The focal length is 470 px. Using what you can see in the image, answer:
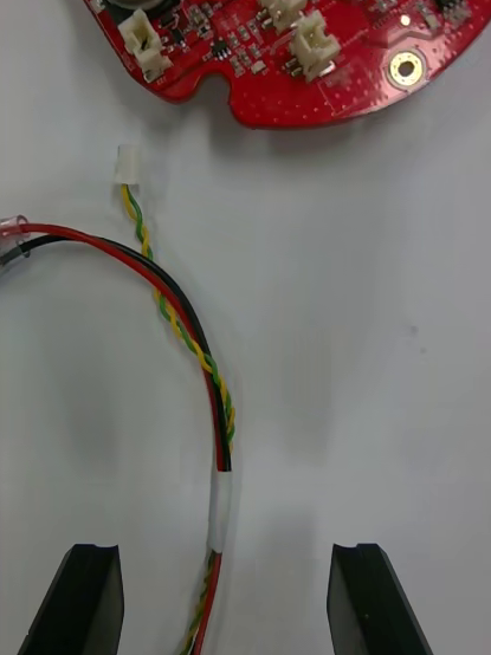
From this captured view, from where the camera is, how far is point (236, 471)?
0.125m

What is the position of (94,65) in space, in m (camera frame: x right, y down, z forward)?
(-0.033, -0.057, 0.101)

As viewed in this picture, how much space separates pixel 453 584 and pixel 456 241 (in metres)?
0.099

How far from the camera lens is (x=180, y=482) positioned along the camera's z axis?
0.125 metres

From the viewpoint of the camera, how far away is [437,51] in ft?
0.295

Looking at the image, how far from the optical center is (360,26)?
0.294 ft

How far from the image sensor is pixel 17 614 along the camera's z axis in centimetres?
13.1

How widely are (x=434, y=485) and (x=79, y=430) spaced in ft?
0.318

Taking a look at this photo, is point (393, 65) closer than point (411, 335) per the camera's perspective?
Yes

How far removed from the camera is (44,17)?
98 mm

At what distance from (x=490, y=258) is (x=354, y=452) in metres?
0.060

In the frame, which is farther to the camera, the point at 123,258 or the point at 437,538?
the point at 437,538

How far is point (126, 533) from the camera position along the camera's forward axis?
12.7 centimetres

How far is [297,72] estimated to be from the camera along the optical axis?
90mm

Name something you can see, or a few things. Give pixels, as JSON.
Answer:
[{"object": "cable", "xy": [220, 402]}]

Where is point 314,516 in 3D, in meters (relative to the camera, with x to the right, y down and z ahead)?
(0.019, 0.052, 0.129)

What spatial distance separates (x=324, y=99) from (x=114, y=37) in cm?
4.3

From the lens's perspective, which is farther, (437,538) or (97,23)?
(437,538)
